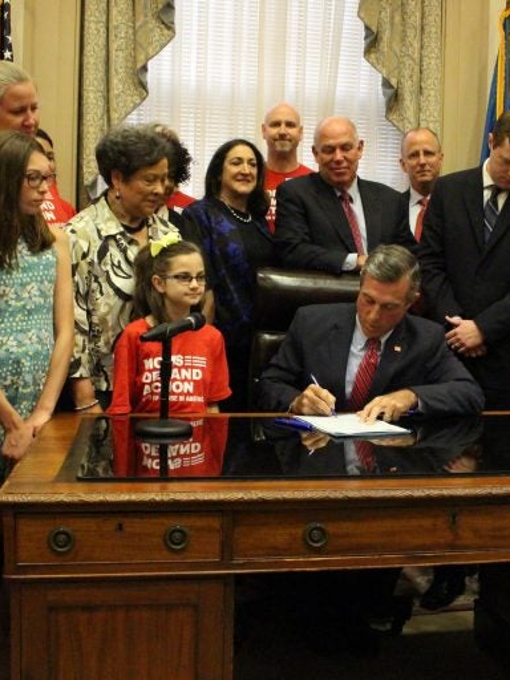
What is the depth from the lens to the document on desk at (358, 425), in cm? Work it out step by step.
Edge pixels: (305, 426), (405, 428)
Physical size parallel to the image plane: about 26.8 cm
Size in the image = sqrt((405 - 305)^2 + (428 - 426)^2) = 100 px
Focal length: about 1050 px
Depth = focal length * physical size / size in the image = 1050 * 26.8 / 100 = 281.4 cm
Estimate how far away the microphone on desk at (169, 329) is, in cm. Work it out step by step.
Edge pixels: (141, 340), (205, 318)
Physical size parallel to the image plane: about 15.9 cm
Size in the image = sqrt((205 - 141)^2 + (340 - 318)^2) = 68 px
Depth = focal length * physical size / size in the image = 1050 * 15.9 / 68 = 245.5 cm
